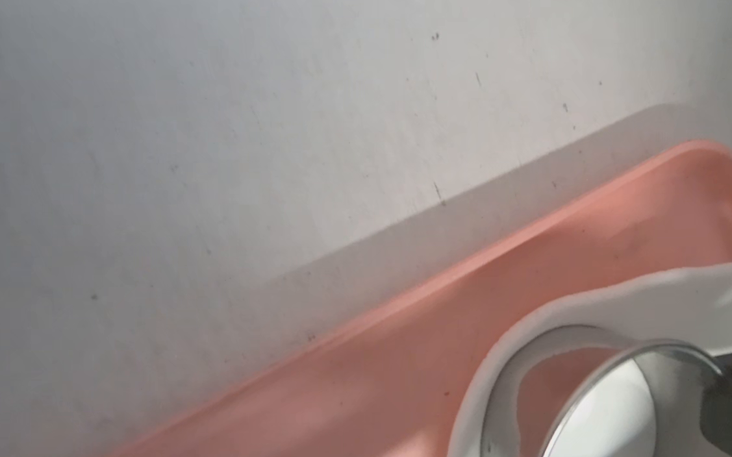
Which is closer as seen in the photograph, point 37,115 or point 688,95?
point 37,115

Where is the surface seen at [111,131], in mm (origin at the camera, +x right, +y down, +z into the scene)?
(-48, -18, 105)

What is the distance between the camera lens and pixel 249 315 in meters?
0.110

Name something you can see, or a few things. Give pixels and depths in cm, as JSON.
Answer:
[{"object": "desk", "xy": [249, 32], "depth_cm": 10.9}]

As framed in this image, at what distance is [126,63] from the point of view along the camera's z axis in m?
0.105

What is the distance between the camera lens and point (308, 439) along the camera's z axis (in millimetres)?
111

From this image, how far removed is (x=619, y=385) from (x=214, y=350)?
0.107m

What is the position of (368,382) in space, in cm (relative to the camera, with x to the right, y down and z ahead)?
(0.2, 3.6, 11.2)

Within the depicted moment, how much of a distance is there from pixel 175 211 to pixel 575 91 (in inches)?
4.30

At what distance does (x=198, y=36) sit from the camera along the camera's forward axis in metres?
0.107

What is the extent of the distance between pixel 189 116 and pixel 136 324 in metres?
0.042

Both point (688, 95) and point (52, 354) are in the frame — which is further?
point (688, 95)

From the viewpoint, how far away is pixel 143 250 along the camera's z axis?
0.106 meters

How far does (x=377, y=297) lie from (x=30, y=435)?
0.224ft

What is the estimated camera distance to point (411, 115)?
0.377 ft

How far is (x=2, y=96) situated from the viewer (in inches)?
4.03

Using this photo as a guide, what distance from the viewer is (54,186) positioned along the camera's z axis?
4.09 inches
